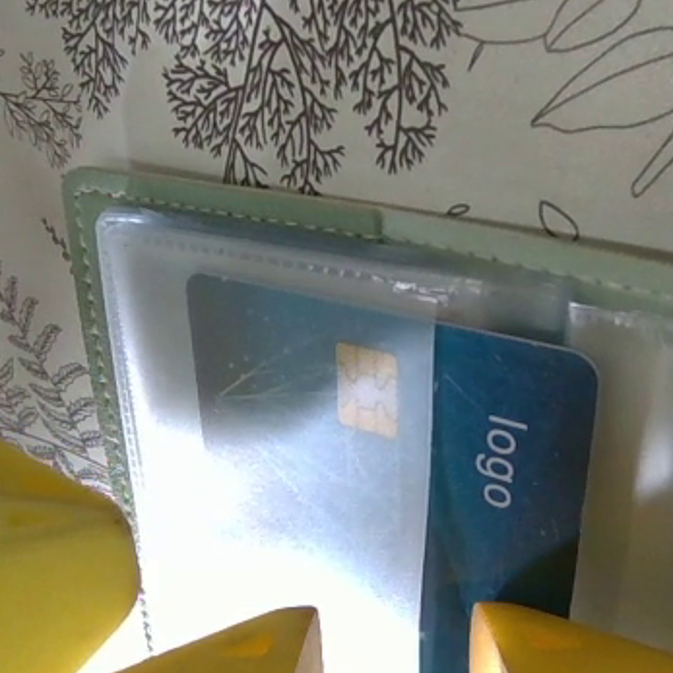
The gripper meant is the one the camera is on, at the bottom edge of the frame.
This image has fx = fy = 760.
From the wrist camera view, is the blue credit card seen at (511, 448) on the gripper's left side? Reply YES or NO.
NO
